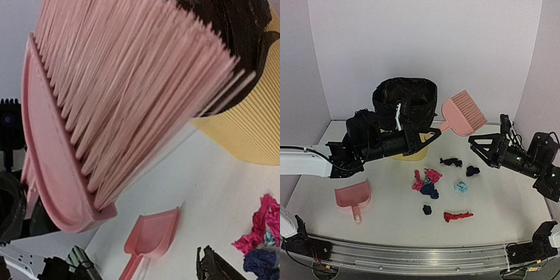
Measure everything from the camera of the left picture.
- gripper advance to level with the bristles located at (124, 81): 0.007 m.
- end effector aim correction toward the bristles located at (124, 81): Right: 0.006 m; up: 0.075 m.
